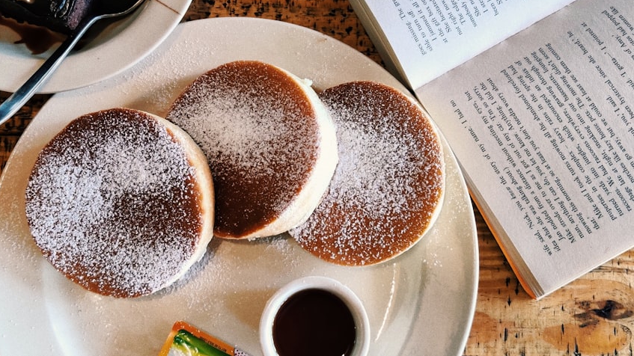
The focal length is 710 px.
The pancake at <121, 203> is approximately 3.9 inches in width.
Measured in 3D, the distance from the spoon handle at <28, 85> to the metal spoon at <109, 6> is 2.5 inches.
